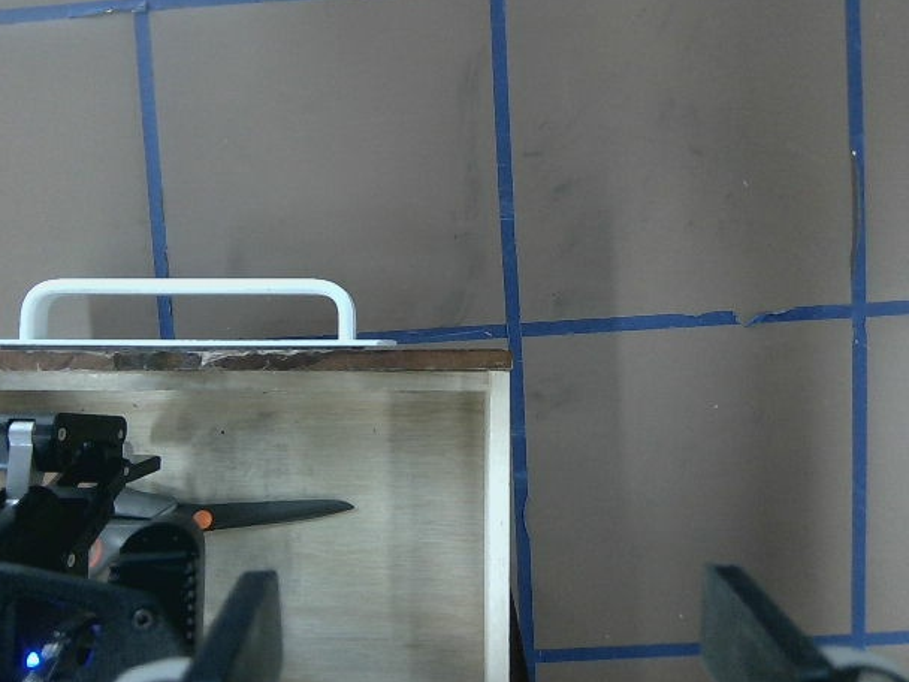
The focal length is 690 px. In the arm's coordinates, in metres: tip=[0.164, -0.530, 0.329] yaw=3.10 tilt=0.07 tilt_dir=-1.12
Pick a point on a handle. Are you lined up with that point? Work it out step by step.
Handle: pixel (33, 319)
Spot straight below the gripper: (471, 425)
Offset right in the image ~ -0.221 m
Offset up in the image ~ 0.060 m
Image right, in the arm's axes = (cos(yaw), sin(yaw)) = (cos(3.10), sin(3.10)) = (-0.999, 0.042)
Image up, in the arm's axes = (-sin(yaw), cos(yaw)) = (-0.042, -0.999)
Move = offset right * image right + offset up * image up = -0.221 * (-0.999, 0.042) + 0.060 * (-0.042, -0.999) = (0.218, -0.069) m
Target = tip + move = (0.164, -0.530) + (0.218, -0.069) = (0.382, -0.599) m
Distance to move = sqrt(0.218**2 + (-0.069)**2) = 0.229 m
Lined up (within 0.02 m)? 0.229 >= 0.02, so no
